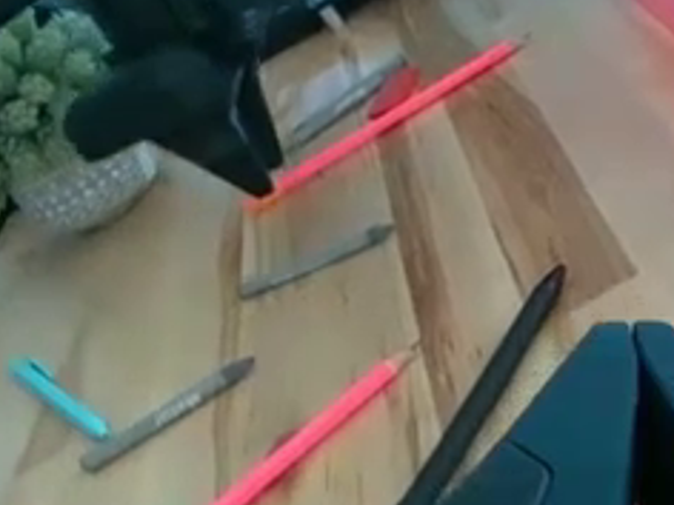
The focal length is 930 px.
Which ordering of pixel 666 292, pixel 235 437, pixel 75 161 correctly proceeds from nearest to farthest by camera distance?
pixel 666 292 < pixel 235 437 < pixel 75 161

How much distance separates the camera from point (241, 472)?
0.38 meters

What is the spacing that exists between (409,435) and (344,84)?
33.6cm

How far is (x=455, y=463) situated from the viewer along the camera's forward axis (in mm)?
314

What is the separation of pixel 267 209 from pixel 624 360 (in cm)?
46.6

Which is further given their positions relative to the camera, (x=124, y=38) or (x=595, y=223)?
(x=124, y=38)

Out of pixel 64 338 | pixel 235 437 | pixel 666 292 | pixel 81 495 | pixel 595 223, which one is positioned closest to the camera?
pixel 666 292

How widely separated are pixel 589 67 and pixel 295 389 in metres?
0.22

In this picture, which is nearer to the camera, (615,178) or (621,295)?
(621,295)

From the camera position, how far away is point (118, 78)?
0.43 meters

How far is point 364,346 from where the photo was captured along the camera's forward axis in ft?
1.30

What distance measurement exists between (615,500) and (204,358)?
0.41 metres

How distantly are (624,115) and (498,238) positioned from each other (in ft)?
0.28

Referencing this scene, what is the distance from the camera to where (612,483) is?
0.07 m

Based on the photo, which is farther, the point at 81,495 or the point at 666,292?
the point at 81,495

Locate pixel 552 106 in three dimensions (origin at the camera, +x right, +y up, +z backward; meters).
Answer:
(0.107, 0.073, -0.450)

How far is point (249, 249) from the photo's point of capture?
52.3 cm

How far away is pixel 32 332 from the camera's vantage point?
60.8 centimetres

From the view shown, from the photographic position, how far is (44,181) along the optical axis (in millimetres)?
632

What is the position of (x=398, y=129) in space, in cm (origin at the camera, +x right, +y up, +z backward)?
(3.6, 7.0, -53.2)

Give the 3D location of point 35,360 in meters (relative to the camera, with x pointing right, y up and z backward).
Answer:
(-0.161, -0.059, -0.569)

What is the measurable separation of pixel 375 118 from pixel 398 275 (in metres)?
0.16

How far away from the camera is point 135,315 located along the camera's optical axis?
543 millimetres
